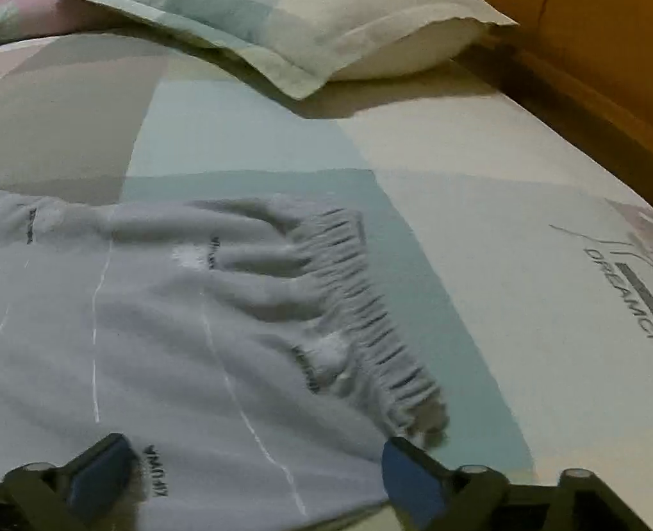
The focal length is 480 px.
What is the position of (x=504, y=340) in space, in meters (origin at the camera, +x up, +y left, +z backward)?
(-0.034, -0.089, -0.223)

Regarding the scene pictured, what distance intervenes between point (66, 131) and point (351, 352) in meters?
0.34

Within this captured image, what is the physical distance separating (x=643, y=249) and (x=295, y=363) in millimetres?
325

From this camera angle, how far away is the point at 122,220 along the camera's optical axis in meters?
0.23

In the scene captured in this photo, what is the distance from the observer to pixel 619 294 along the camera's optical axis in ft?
0.90

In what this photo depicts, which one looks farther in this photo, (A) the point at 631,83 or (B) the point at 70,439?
(A) the point at 631,83

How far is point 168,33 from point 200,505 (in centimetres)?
77.7

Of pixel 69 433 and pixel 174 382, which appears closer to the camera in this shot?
pixel 69 433

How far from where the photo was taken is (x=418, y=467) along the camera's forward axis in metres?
0.11

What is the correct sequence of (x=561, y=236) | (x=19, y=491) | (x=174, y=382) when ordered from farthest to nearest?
1. (x=561, y=236)
2. (x=174, y=382)
3. (x=19, y=491)

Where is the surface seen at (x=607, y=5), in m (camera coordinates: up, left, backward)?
(0.353, -0.378, -0.481)

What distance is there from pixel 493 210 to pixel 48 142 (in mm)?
360

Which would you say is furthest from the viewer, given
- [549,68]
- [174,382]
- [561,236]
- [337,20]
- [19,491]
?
[549,68]

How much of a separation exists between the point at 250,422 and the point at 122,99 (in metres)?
0.40

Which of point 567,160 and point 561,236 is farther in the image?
point 567,160

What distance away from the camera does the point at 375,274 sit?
24.9cm

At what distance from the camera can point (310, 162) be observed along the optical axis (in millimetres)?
352

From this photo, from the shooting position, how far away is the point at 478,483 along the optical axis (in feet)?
0.30

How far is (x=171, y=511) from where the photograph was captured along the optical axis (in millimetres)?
122

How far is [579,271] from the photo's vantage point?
0.936 feet

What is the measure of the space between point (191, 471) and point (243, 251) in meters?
0.11

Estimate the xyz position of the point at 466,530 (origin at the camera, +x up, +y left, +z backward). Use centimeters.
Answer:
(-4.3, -2.5, -6.8)

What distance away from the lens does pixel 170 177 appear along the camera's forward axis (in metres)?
0.31
